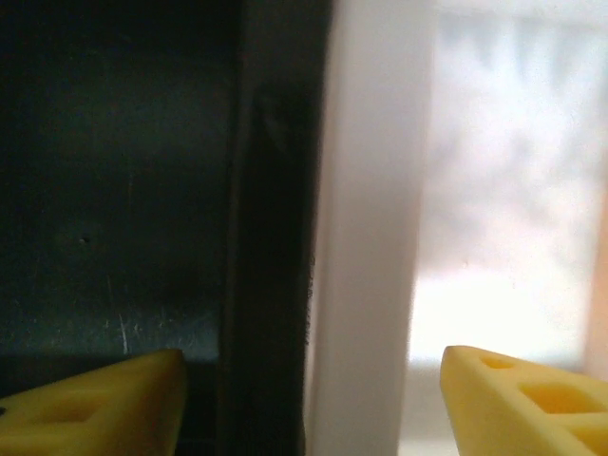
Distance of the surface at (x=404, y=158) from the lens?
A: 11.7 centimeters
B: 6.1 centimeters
A: 11.7 centimeters
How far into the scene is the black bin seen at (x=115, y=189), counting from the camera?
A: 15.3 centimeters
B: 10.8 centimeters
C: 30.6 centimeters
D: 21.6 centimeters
B: 10.8 centimeters
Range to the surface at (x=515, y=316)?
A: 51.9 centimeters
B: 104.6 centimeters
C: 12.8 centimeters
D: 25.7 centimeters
C: 12.8 centimeters
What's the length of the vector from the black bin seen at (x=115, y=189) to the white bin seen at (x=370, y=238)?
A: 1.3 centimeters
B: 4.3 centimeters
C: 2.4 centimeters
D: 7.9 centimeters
D: 7.9 centimeters
